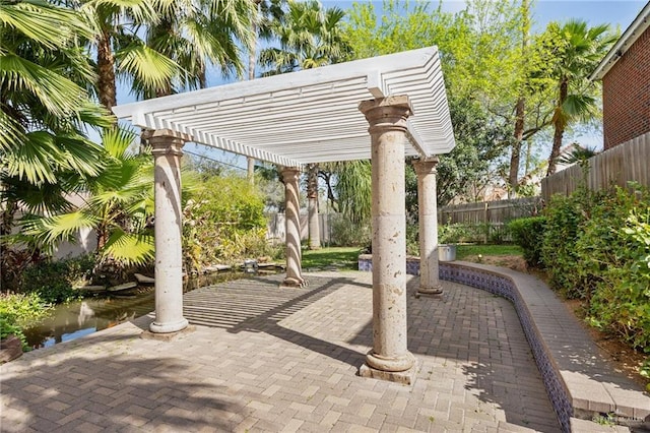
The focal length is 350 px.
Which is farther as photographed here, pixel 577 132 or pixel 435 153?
pixel 577 132

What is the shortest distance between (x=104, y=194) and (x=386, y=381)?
6320 millimetres

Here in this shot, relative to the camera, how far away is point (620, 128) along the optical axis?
33.8 ft

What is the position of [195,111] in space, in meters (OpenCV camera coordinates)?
(-1.57, -1.28, 4.30)

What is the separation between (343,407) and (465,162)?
10.8 m

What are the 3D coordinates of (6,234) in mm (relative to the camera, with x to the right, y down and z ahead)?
(-6606, 369, 7344)

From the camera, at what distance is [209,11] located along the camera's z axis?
916 cm

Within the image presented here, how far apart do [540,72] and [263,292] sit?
14853 mm

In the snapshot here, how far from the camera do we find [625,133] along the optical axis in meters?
10.0

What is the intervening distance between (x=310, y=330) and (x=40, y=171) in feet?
15.8

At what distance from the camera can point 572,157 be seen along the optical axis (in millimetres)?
11656

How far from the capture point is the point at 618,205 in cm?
408

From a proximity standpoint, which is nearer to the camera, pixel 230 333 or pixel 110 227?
pixel 230 333

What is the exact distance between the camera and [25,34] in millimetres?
4770

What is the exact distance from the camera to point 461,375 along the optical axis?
3.51m

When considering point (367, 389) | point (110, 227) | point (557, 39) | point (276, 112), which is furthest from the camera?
point (557, 39)

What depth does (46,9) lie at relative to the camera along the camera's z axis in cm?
507

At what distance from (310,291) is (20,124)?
5793 millimetres

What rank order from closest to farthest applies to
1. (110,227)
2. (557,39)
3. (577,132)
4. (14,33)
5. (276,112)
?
(276,112) < (14,33) < (110,227) < (557,39) < (577,132)

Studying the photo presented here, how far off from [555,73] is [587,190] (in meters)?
12.2

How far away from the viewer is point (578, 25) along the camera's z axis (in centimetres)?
1371

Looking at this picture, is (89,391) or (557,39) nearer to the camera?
(89,391)

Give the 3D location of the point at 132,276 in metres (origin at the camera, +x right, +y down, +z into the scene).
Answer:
(-4.89, 1.54, 8.99)
